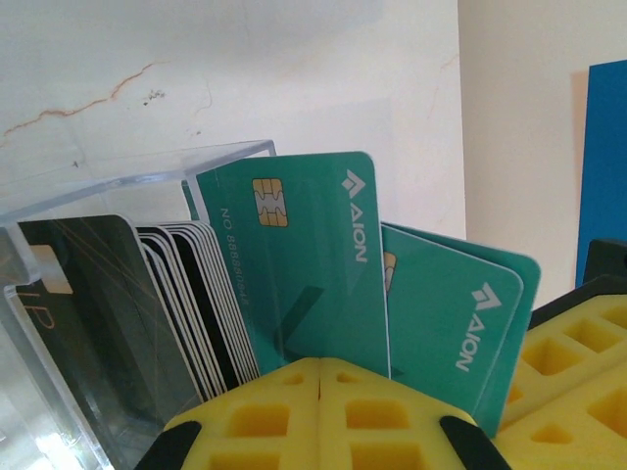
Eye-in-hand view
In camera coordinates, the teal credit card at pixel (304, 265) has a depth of 8.2 centimetres.
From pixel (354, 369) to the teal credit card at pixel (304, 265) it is 2.5 centimetres.
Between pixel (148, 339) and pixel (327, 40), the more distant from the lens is pixel (327, 40).
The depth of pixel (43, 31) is 13.0 centimetres.
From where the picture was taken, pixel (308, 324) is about 8.7 centimetres away.
